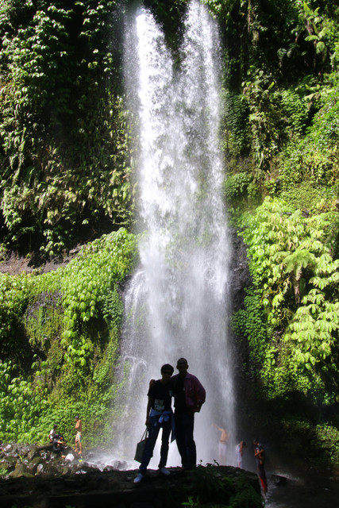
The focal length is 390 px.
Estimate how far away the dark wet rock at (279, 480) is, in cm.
631.6
